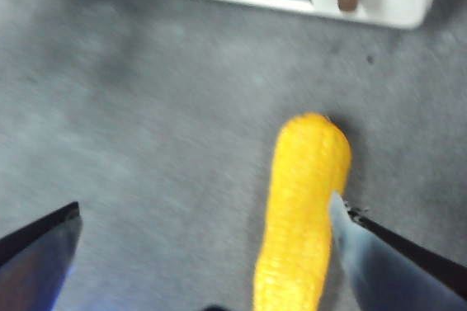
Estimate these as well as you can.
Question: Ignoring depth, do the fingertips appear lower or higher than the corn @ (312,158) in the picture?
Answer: lower

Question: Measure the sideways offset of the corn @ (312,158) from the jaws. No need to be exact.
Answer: 60 millimeters right

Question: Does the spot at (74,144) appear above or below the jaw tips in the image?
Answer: above

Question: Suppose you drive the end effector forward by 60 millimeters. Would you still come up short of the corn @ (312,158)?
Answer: yes

